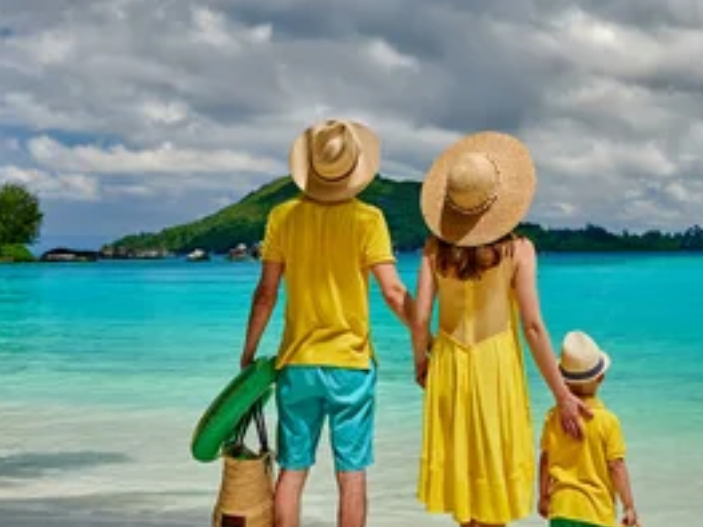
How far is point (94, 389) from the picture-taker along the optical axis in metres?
17.9

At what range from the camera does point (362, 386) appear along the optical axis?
510 cm

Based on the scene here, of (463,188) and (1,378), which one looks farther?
(1,378)

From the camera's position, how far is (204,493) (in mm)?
9314

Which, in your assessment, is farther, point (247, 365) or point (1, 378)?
point (1, 378)

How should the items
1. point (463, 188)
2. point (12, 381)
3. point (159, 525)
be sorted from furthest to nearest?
point (12, 381)
point (159, 525)
point (463, 188)

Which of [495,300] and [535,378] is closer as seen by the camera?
[495,300]

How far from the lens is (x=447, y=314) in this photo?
16.1ft

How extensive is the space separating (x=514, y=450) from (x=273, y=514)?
130cm

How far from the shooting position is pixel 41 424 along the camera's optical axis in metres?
13.9

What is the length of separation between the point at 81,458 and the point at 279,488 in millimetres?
6386

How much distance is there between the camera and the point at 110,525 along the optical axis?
8011 mm

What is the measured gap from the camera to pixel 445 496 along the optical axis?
16.0ft

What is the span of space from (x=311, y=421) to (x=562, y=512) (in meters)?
1.26

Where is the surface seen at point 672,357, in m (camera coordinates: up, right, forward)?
(-2.02, 6.93, 22.87)

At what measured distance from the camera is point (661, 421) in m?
13.7

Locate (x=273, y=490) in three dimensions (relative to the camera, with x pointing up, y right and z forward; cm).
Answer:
(-112, -38, 536)

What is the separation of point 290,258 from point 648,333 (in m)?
26.8

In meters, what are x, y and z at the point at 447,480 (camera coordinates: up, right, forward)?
(-0.98, 0.44, 4.84)

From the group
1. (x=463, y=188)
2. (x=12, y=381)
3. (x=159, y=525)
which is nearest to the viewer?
(x=463, y=188)

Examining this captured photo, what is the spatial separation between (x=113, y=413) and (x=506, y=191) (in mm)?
11139

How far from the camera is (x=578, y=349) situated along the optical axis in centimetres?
480

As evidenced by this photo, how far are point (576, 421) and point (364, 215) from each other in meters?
1.37
